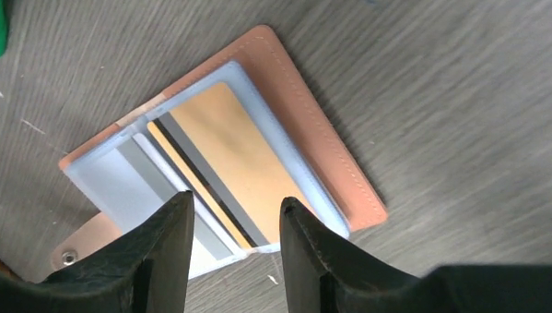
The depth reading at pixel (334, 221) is 18.4 cm.
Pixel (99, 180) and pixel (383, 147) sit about 14.6 cm from each other.
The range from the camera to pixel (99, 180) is 20.9 cm.
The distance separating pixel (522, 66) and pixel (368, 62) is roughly 5.0 cm.
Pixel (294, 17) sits 15.0 cm from the camera.
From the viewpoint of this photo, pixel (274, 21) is 15.2 cm away.
